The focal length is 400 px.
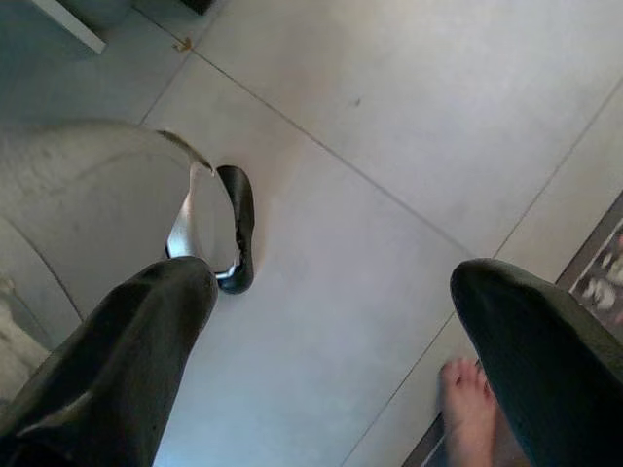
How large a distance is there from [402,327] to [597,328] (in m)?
0.622

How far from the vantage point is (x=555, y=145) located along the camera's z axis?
626mm

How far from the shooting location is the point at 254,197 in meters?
0.611

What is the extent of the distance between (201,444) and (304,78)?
2.076ft

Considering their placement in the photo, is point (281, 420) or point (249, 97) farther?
point (281, 420)

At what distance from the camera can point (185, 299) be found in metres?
0.088

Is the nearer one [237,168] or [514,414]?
[514,414]

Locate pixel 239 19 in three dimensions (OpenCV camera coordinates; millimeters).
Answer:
(-104, -304, 571)

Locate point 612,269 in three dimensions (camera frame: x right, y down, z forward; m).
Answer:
(0.459, 0.065, 0.588)

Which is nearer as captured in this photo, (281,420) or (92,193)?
(92,193)

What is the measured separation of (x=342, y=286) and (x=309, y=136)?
0.809 ft

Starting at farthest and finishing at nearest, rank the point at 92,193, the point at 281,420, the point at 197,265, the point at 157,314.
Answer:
the point at 281,420 > the point at 92,193 > the point at 197,265 > the point at 157,314

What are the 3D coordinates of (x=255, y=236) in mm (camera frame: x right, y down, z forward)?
(-88, 15, 622)

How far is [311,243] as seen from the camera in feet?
2.064

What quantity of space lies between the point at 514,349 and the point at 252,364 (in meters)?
0.630

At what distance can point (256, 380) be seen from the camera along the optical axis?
660 millimetres

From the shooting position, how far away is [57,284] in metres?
0.118

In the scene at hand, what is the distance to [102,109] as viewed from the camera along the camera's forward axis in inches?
22.63

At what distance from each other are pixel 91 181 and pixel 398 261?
0.555 meters

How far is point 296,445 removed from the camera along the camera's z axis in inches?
26.86

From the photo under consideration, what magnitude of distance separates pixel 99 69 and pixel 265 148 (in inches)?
10.38

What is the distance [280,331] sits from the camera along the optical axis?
2.133 feet

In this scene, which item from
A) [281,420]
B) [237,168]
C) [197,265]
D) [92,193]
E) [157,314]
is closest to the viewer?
[157,314]
